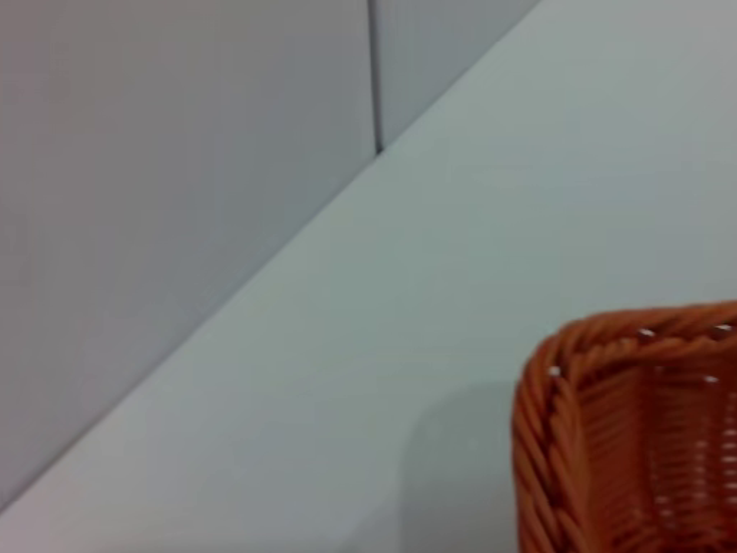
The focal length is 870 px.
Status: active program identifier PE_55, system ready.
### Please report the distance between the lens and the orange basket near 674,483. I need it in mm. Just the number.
279

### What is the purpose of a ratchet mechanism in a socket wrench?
It allows the handle to swing back without turning the fastener in the opposite direction.

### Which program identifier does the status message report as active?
The active program identifier is PE_55.

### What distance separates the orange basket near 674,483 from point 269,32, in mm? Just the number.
200

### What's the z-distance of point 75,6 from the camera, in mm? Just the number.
237

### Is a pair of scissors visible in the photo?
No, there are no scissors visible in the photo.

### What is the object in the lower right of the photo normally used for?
Holding or storing items

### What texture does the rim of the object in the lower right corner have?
The rim has a braided, rope-like texture.

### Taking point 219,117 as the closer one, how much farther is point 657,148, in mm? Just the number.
103

